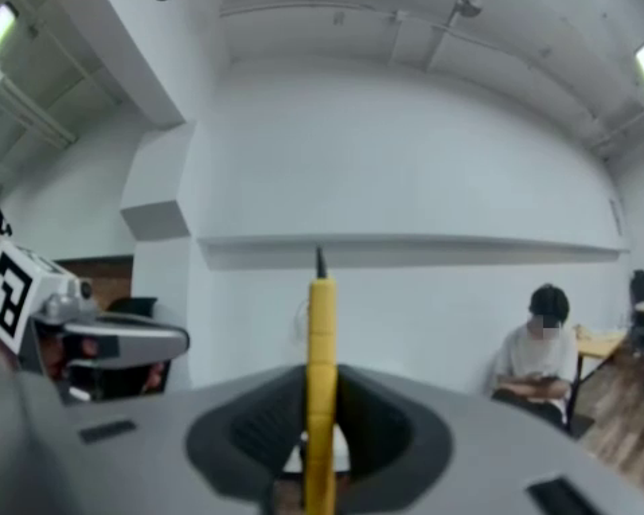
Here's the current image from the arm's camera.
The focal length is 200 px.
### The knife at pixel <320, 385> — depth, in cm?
~9.4 centimetres.

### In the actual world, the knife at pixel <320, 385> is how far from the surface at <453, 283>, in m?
~1.313 metres.

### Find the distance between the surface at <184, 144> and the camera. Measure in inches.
~34.1 inches.

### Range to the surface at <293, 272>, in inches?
~43.1 inches.

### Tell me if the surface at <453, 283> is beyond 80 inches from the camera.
No.

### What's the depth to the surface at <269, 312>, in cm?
~105.1 centimetres.

